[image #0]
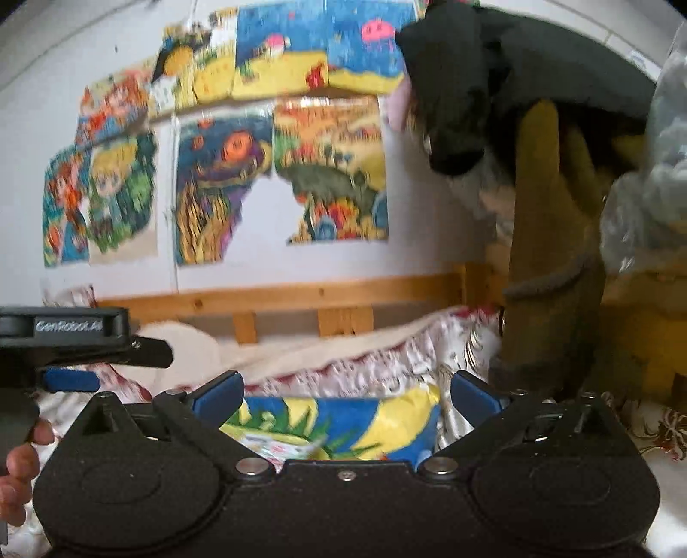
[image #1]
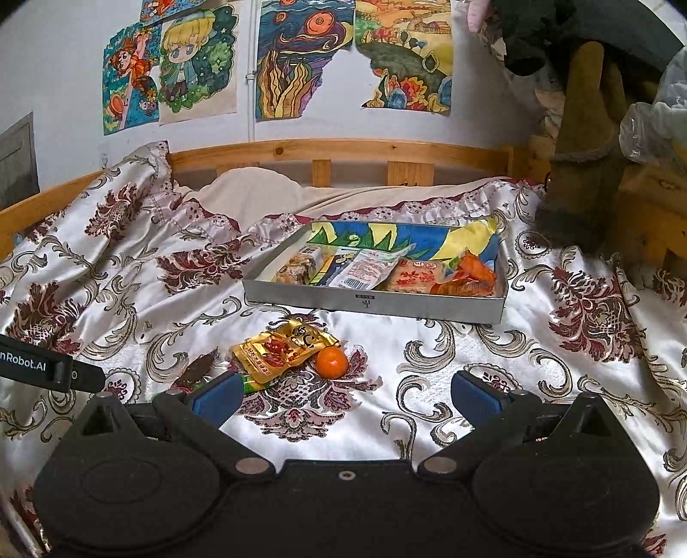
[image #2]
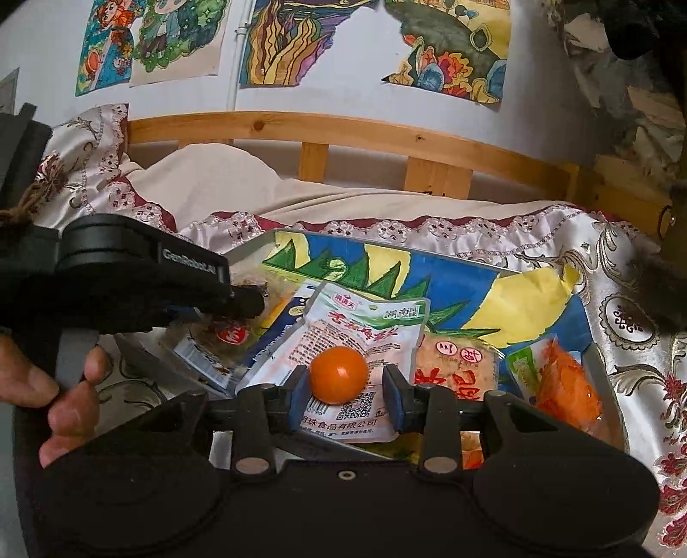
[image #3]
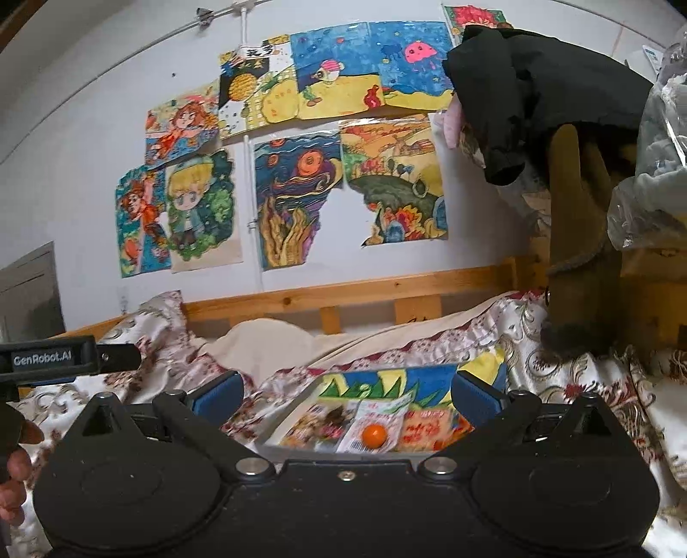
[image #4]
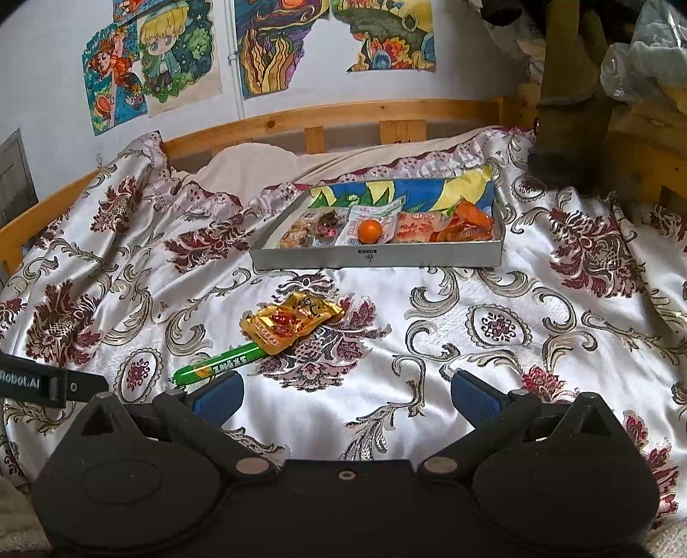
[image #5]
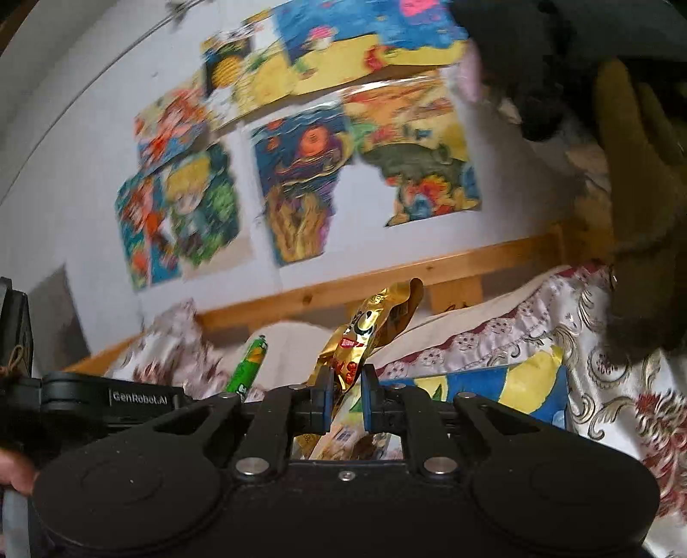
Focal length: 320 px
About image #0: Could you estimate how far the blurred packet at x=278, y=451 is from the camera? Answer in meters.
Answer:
0.366 m
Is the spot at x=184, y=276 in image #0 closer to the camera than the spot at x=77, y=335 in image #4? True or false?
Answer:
False
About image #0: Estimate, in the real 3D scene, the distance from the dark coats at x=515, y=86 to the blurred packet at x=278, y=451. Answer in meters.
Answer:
0.543 m
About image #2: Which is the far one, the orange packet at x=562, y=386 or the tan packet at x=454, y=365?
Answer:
The tan packet
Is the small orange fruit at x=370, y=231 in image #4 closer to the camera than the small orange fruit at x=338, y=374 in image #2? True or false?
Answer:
False
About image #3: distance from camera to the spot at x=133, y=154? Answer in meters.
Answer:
0.878 m
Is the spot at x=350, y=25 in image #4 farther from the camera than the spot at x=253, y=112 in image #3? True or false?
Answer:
False
